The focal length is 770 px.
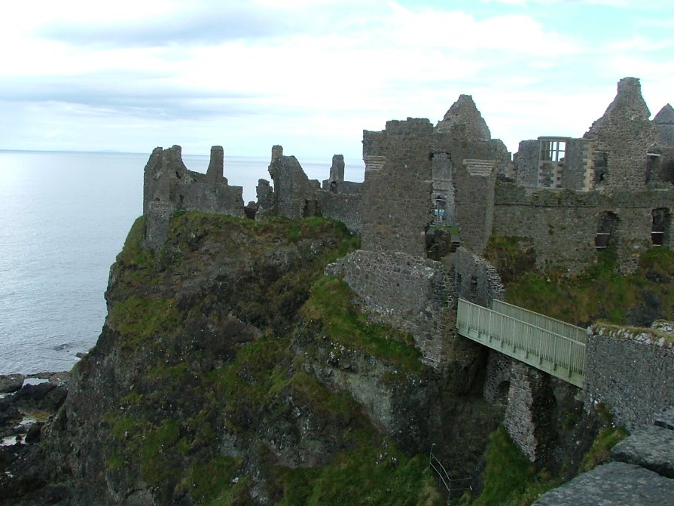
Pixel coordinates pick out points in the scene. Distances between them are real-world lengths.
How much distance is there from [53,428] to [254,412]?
18009mm

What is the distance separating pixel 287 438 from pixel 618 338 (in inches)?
536

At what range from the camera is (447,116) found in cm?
3532

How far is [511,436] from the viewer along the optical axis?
22.4 meters

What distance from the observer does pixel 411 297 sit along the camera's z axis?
25.9 metres

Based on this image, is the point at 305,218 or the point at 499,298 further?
the point at 305,218

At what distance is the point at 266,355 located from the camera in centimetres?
3388

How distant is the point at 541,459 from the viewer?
21.2 m

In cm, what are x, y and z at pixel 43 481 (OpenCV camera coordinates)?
(-1603, 1245, 4175)

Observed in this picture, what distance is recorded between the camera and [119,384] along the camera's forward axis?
39.1 metres

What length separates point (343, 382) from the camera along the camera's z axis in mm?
26896

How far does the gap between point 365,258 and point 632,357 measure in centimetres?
1312

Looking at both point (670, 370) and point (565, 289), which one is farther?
point (565, 289)

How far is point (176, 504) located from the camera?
3164 cm

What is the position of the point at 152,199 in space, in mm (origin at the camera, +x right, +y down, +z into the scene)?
(-11007, -3189, 45689)

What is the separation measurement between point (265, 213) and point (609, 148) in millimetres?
16890

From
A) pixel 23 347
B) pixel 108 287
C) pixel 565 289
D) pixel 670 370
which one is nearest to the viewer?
pixel 670 370

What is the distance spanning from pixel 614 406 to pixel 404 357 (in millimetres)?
9483

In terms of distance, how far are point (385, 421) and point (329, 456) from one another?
232 centimetres

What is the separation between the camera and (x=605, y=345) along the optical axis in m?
17.5

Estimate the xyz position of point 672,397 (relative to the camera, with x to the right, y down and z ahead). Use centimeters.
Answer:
(653, 280, 1497)

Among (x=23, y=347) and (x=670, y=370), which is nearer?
(x=670, y=370)

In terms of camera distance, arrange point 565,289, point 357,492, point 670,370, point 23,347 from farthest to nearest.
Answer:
point 23,347 > point 565,289 > point 357,492 > point 670,370
